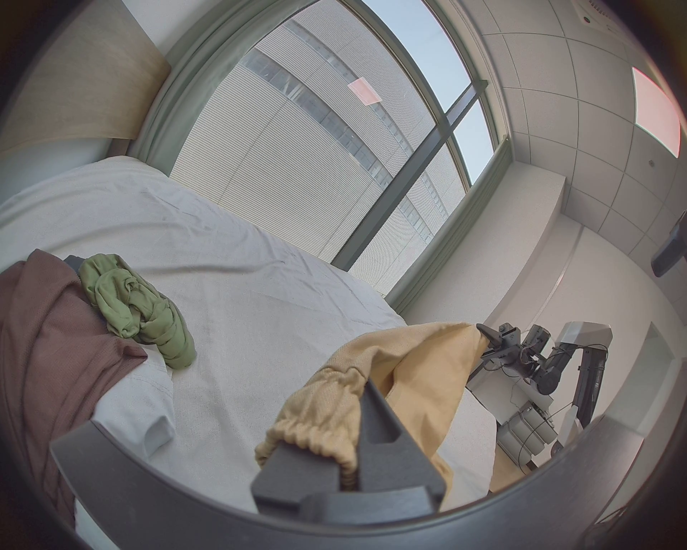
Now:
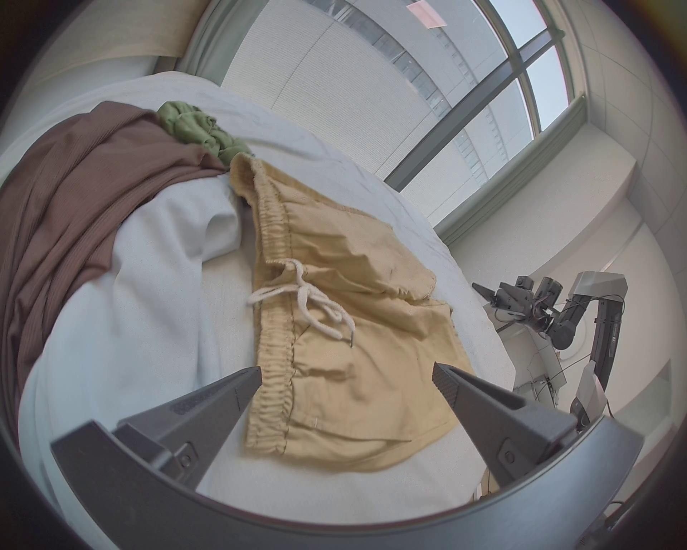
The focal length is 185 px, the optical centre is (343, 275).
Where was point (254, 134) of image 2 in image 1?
[188, 254]
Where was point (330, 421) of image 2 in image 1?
out of view
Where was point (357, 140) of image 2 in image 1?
[302, 228]
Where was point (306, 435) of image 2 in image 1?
out of view
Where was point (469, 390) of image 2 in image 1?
on the gripper
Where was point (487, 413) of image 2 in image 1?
on the gripper
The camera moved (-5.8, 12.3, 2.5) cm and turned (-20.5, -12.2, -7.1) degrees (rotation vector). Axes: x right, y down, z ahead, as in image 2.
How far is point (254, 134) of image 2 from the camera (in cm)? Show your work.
In image 1: (188, 254)
Lens distortion: too large to triangulate
Estimated depth ~ 37.0 cm
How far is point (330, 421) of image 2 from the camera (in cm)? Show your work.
In image 1: out of view, so can't triangulate
Estimated depth ~ 12.6 cm
